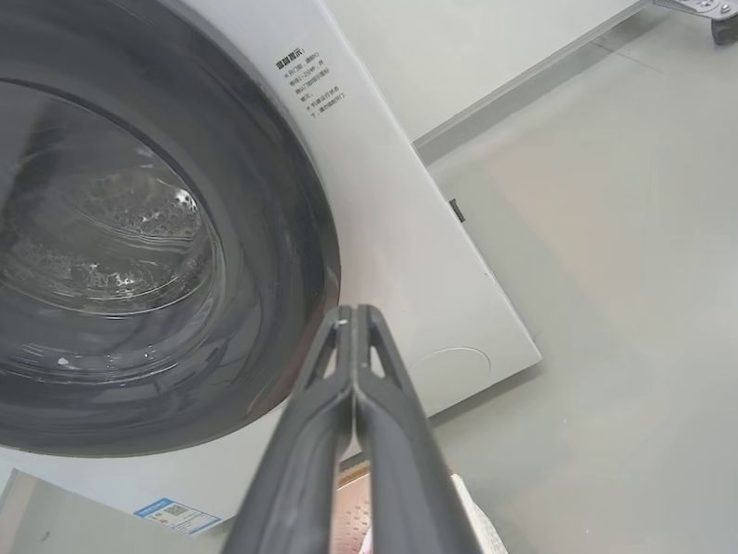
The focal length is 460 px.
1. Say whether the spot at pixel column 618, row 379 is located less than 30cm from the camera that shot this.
No
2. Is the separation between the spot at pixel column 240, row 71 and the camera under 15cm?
No
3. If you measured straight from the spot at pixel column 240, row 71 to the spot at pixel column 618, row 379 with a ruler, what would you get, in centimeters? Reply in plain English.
The distance from the spot at pixel column 240, row 71 to the spot at pixel column 618, row 379 is 51.9cm.
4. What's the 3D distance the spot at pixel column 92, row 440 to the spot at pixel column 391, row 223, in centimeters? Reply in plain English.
The 3D distance between the spot at pixel column 92, row 440 and the spot at pixel column 391, row 223 comes to 40.4cm.
